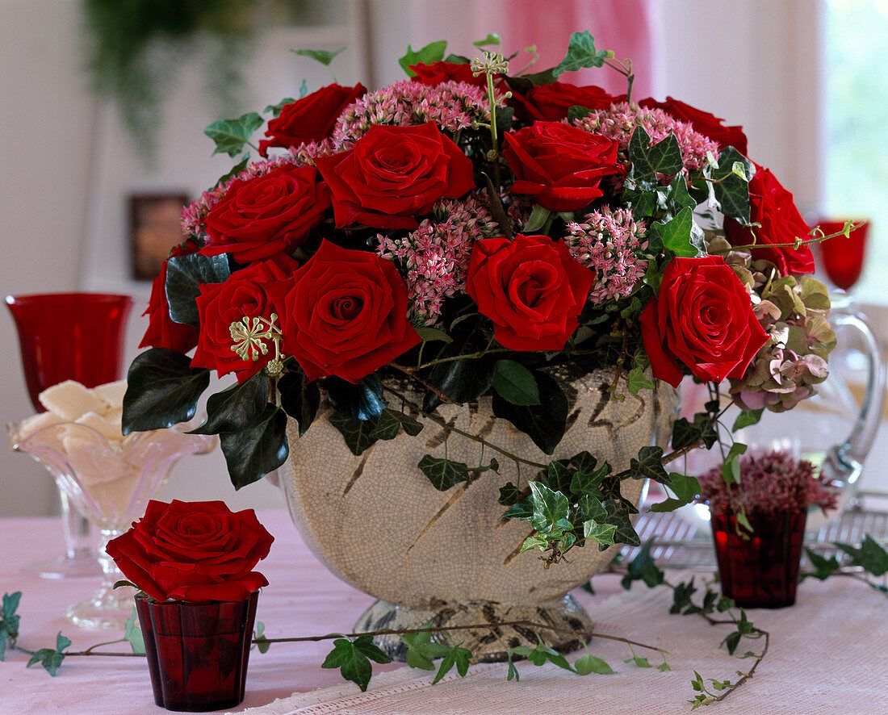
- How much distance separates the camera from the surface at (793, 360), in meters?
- 0.852 meters
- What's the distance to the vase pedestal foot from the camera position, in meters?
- 0.858 meters
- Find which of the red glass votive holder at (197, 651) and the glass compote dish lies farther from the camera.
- the glass compote dish
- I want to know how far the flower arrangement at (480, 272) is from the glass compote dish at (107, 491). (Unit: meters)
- 0.392 meters
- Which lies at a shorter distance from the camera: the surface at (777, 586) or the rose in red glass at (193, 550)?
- the rose in red glass at (193, 550)
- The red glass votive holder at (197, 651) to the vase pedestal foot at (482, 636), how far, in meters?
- 0.182 meters
